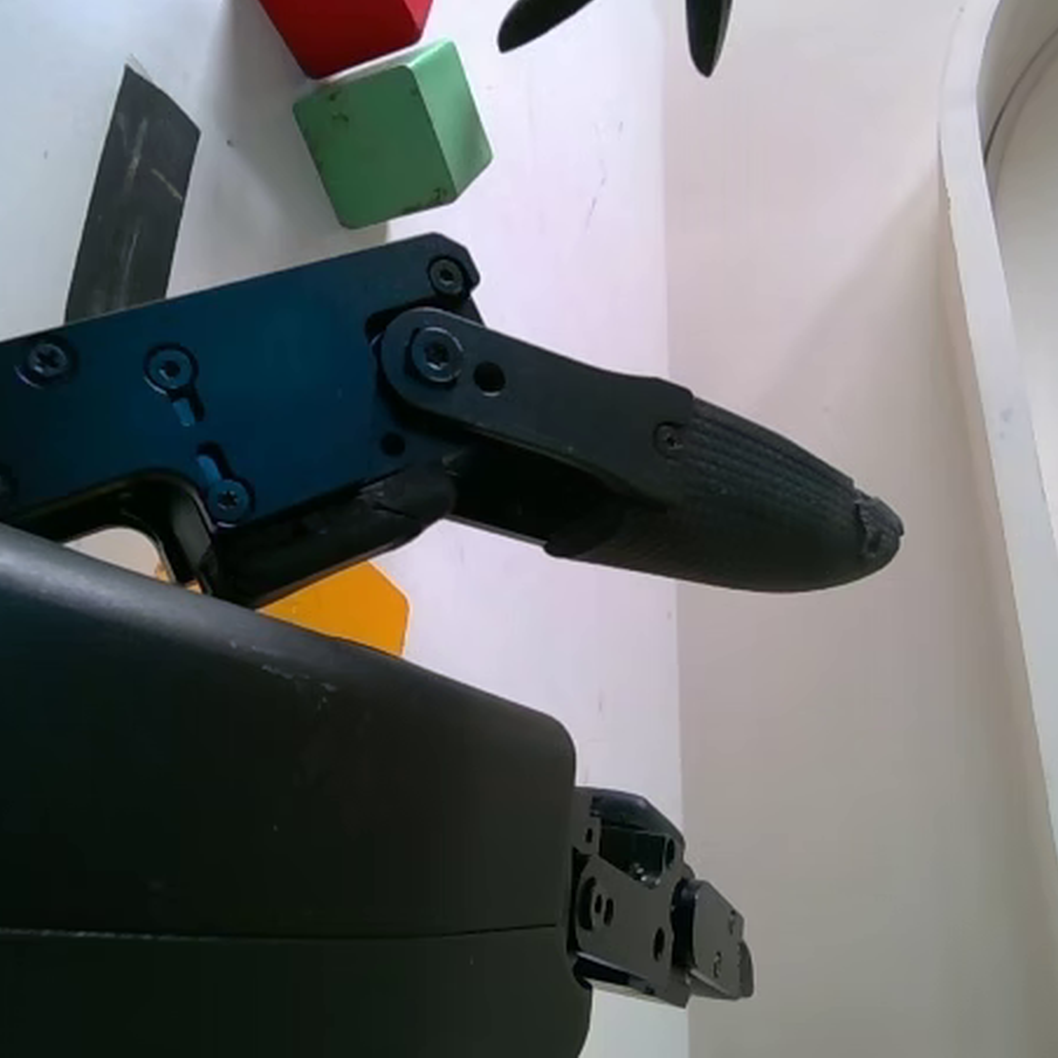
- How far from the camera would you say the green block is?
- It's about 30.6 centimetres away.
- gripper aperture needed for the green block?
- I'd say 5.9 centimetres.
